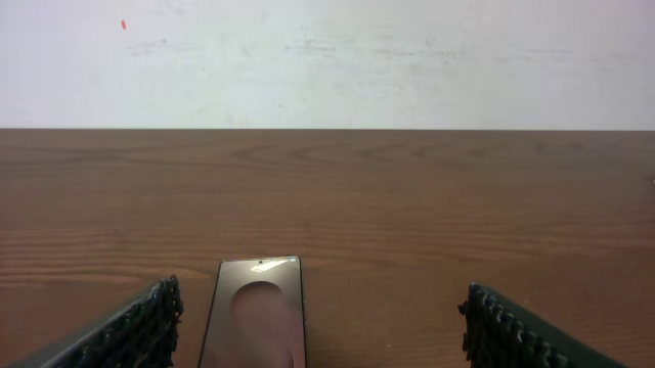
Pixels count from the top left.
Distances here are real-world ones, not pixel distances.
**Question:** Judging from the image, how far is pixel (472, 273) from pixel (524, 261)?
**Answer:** That's roughly 70 mm.

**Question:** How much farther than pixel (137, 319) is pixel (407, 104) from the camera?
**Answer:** 562 mm behind.

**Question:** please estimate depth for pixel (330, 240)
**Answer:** Around 366 mm.

